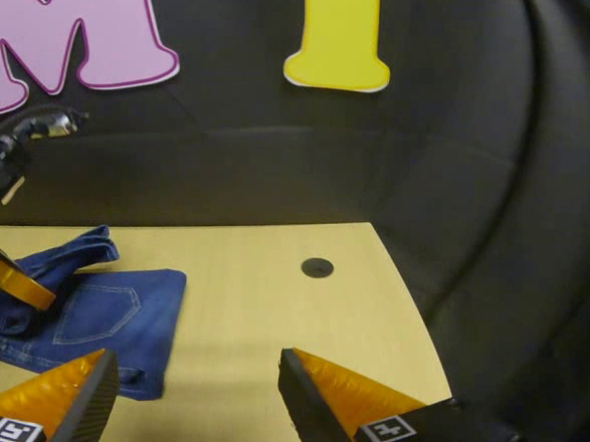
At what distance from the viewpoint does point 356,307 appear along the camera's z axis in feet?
1.453

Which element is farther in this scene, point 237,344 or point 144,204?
point 144,204

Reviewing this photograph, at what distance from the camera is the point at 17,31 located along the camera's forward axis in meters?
0.261

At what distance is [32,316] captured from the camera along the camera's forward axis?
30.8 centimetres

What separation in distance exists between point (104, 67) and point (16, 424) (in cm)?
47.3

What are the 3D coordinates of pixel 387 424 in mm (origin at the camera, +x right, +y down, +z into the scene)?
(36, 70, 79)

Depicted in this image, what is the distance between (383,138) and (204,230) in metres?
0.369

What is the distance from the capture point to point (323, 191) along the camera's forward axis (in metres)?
0.552

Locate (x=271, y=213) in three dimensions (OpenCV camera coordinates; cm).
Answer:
(-4.1, -1.5, 57.5)

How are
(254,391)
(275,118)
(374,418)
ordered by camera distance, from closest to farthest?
(374,418) < (254,391) < (275,118)

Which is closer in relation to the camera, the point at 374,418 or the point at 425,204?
the point at 374,418

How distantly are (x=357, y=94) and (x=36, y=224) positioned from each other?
70.0cm

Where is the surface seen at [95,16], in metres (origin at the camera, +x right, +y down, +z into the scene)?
(-0.240, -0.326, 0.293)

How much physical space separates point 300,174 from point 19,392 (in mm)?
493

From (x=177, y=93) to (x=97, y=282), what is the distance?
0.333 meters

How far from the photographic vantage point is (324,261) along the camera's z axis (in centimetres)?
52.8

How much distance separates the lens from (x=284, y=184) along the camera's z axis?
0.534 m

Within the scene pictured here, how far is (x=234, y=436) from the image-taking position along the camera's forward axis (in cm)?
26.1

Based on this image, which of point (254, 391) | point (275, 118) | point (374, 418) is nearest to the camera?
point (374, 418)

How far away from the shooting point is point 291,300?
1.473 ft

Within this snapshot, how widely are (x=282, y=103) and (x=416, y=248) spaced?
1.374 ft

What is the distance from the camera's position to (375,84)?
433 millimetres
